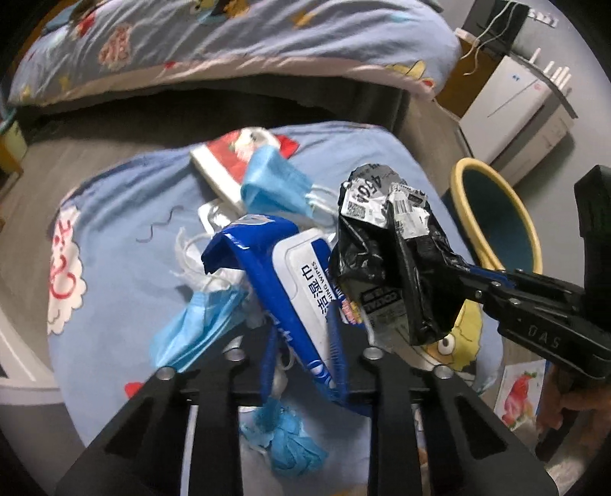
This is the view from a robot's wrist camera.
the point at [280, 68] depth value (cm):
33.5
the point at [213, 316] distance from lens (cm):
14.3
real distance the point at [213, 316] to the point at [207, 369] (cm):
8.1
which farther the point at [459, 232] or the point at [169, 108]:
point at [169, 108]
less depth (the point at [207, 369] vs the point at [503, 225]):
point at [207, 369]
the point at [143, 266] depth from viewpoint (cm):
18.5
